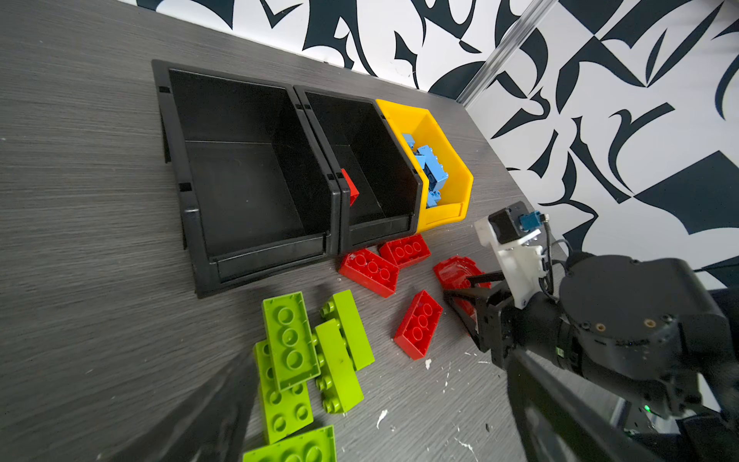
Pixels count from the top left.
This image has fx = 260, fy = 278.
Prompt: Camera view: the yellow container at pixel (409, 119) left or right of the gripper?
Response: Right

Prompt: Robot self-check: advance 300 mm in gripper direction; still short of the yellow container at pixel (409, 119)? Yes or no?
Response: Yes

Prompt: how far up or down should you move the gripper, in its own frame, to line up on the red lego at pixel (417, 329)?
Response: Down by 13.5 cm

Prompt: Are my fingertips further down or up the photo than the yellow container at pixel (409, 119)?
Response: Down

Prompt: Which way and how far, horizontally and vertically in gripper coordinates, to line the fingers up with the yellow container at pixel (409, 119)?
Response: Right by 5.7 cm, then up by 3.7 cm

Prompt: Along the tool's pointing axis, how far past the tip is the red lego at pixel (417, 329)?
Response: Roughly 13.8 cm

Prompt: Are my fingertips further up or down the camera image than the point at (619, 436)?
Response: Up

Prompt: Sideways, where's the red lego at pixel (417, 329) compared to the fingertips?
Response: Right by 4.4 cm

